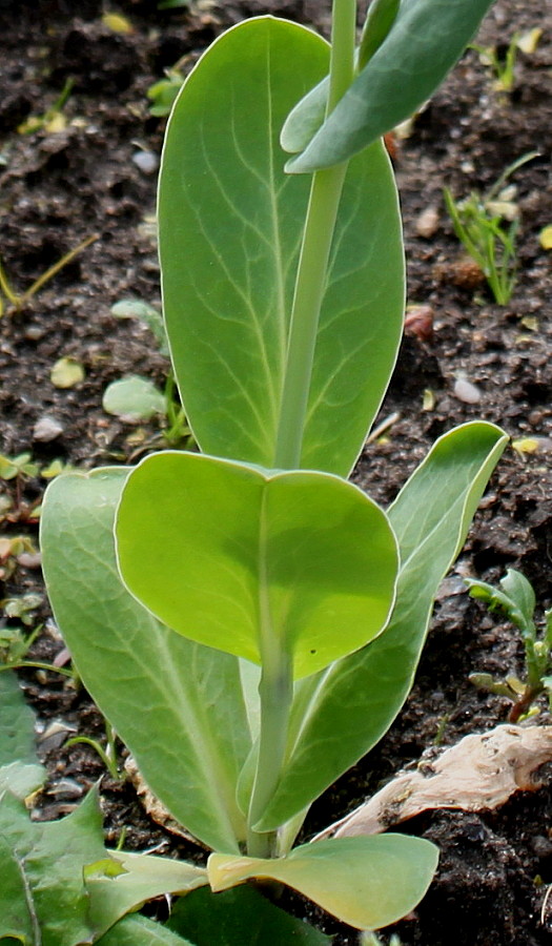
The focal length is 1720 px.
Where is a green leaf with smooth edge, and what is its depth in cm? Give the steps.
Position in the image: (260, 256)
Edges: (238, 26), (301, 465)
Size in the image = sqrt((301 - 238)^2 + (465 - 26)^2) = 443 px
Physical size: about 8.7 cm
Distance from the camera = focal length * physical size / size in the image = 1720 * 8.7 / 443 = 33.8 cm
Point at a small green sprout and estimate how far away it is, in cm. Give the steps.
Position in the image: (491, 230)
Edges: (499, 305), (506, 168)
Size in the image = sqrt((506 - 499)^2 + (305 - 168)^2) = 137 px
Physical size: about 4.0 cm
Distance from the camera = focal length * physical size / size in the image = 1720 * 4.0 / 137 = 50.2 cm
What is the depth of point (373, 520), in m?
0.28
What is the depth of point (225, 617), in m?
0.31
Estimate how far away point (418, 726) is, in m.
0.38
